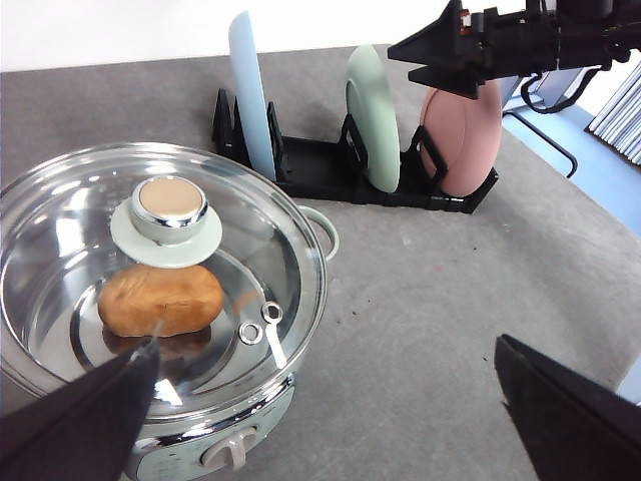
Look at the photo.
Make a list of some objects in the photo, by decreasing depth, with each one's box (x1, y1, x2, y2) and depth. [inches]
- black dish rack: [212, 89, 499, 213], 26.4 in
- green plate: [346, 45, 401, 192], 21.7 in
- blue plate: [228, 11, 275, 180], 18.7 in
- glass pot lid: [0, 143, 326, 419], 14.7 in

